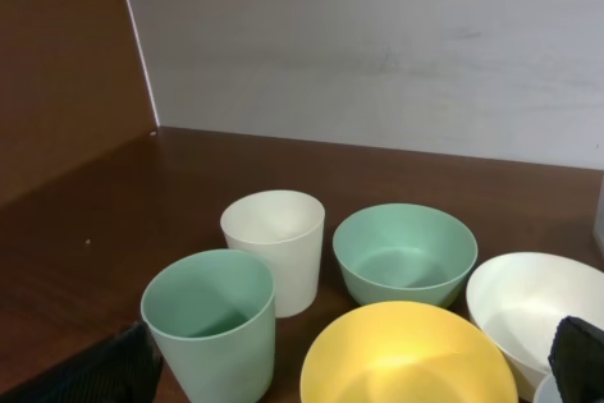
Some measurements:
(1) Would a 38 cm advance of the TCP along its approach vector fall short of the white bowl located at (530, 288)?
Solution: No.
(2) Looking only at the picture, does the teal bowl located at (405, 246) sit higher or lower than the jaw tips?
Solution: Higher.
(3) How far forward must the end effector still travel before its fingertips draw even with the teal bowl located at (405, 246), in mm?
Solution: 276 mm.
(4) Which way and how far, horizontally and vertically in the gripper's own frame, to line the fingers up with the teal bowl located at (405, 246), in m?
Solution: Right: 0.044 m; down: 0.153 m.
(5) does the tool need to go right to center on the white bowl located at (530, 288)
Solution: Yes.
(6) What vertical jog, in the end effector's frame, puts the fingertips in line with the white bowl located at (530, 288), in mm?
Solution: Down: 147 mm.
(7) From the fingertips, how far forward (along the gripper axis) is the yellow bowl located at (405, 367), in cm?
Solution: 13.5 cm.
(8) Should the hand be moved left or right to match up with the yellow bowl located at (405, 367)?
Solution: Right.
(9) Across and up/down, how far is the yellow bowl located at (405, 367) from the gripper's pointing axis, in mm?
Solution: Right: 32 mm; down: 161 mm.
